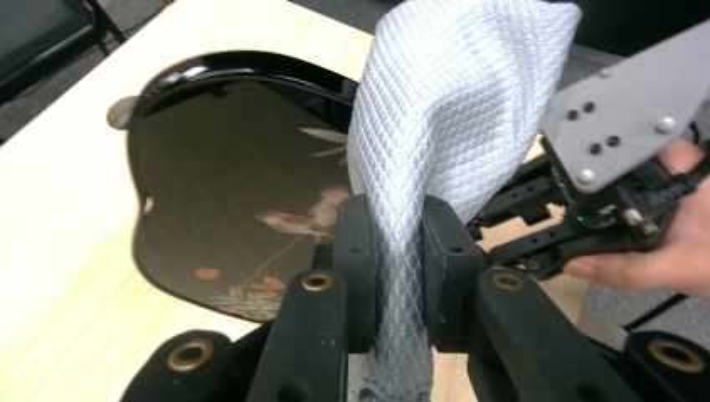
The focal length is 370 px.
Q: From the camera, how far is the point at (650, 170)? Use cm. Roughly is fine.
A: Somewhere near 17 centimeters.
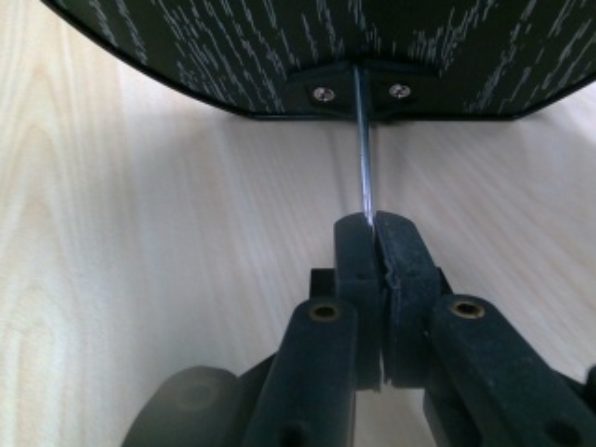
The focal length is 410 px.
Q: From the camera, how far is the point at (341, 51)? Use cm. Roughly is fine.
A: Somewhere near 9 centimeters.
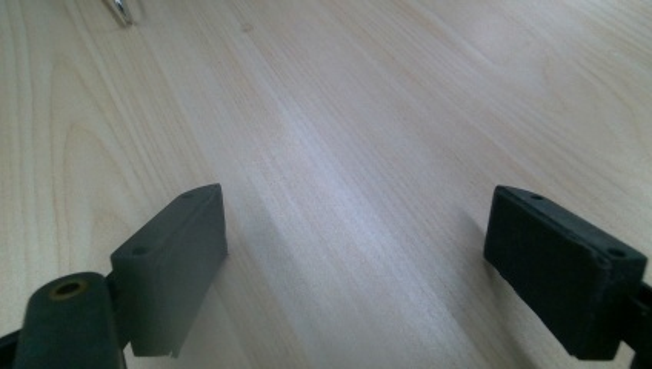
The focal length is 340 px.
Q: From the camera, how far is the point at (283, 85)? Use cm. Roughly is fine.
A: Somewhere near 13 centimeters.
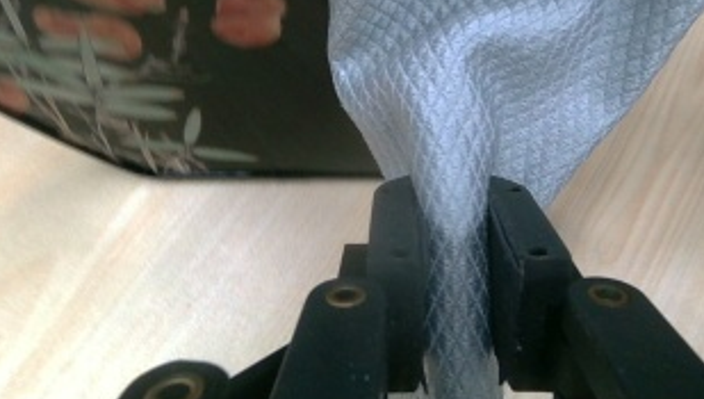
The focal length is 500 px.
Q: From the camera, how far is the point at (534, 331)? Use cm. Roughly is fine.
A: Somewhere near 7 centimeters.
